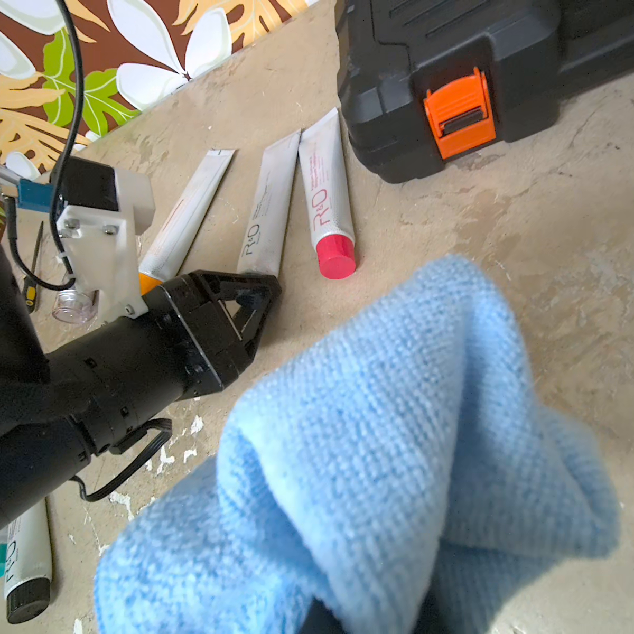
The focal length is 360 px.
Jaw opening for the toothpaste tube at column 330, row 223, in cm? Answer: 3.4cm
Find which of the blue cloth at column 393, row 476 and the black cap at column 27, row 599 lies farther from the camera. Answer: The black cap
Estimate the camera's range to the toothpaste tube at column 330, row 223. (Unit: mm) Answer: 262mm
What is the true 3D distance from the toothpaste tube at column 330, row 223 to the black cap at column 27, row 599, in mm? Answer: 401mm
